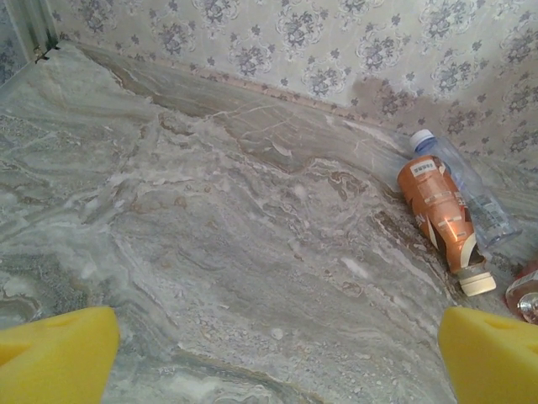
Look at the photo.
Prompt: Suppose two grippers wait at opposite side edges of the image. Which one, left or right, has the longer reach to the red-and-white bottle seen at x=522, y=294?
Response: left

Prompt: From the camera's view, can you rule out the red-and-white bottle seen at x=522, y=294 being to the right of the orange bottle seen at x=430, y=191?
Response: no

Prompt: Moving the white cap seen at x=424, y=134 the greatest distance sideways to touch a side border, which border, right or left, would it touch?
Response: left

